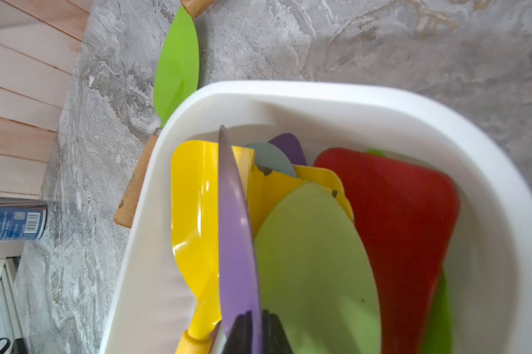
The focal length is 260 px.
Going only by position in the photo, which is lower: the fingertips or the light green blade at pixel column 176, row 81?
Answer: In the photo, the fingertips appear lower than the light green blade at pixel column 176, row 81.
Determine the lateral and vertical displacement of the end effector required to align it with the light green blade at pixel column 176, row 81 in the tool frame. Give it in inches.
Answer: The gripper should go 3.2 inches left and 2.1 inches up.
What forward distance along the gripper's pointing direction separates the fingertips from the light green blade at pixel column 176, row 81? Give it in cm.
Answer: 20.2 centimeters.
